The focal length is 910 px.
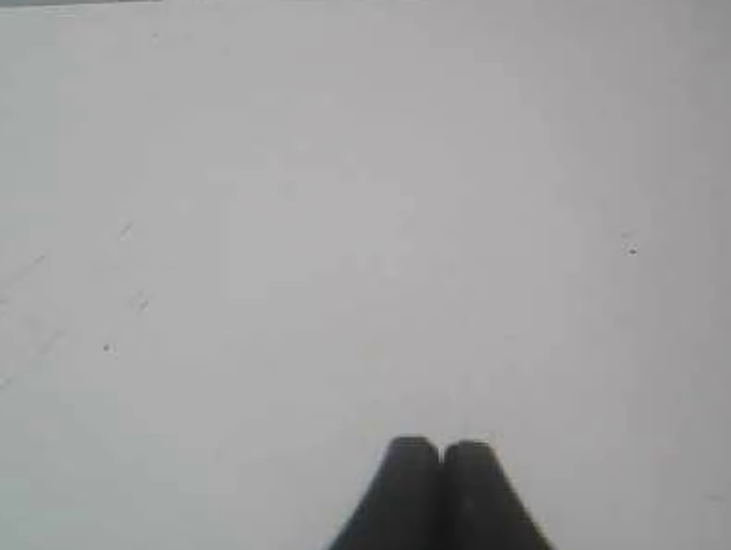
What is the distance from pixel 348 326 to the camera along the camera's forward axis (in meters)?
0.378

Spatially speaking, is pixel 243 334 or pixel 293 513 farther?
pixel 243 334

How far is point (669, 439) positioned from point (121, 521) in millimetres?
187

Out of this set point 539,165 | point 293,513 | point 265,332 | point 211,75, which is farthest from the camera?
point 211,75

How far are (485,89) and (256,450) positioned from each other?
0.288 m

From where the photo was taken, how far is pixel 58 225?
1.529ft

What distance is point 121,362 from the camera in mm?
378

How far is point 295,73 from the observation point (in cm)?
57.7

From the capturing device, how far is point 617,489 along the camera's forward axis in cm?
29.6

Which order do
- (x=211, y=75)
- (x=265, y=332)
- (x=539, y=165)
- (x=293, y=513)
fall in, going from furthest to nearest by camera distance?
(x=211, y=75)
(x=539, y=165)
(x=265, y=332)
(x=293, y=513)

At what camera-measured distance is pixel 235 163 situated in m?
0.495

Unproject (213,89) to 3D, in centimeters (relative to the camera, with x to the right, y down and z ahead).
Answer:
(-9.3, -11.4, 56.9)

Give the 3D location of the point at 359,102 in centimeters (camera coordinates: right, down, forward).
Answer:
(-0.3, -10.1, 53.6)

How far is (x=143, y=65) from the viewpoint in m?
0.610

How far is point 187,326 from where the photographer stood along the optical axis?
39.1cm

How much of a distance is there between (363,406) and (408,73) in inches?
11.15

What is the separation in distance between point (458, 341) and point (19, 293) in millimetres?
201

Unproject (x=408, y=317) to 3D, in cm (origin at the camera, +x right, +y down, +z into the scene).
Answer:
(1.8, 1.8, 37.8)

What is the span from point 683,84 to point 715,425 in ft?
0.870

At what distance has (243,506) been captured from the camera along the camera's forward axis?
0.312 m

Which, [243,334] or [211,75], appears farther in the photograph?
[211,75]

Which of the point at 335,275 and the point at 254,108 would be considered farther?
the point at 254,108

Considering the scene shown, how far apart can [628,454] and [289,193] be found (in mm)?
228
